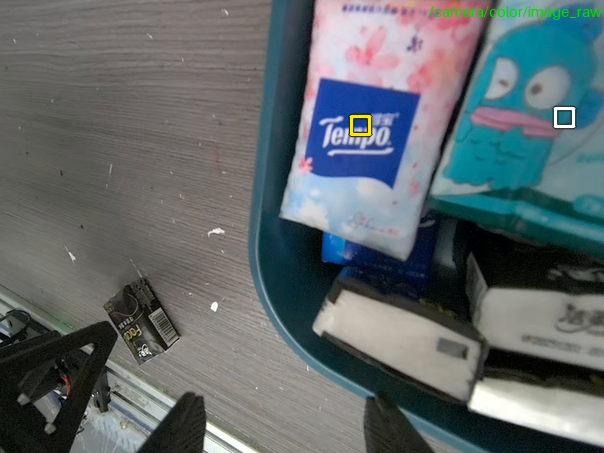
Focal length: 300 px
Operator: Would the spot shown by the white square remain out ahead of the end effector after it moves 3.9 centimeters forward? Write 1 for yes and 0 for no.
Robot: 0
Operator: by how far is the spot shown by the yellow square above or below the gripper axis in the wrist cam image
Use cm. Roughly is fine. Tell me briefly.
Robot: Estimate: 7 centimeters up.
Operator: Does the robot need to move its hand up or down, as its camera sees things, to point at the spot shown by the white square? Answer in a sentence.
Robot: That's a move up.
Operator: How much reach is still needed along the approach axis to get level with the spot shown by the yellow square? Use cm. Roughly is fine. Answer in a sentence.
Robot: That'd be 4 centimeters.
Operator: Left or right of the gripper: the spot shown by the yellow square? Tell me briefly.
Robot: My answer: right.
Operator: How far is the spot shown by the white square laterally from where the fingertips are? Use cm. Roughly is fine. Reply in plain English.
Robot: 7 centimeters right to line up with the spot shown by the white square.
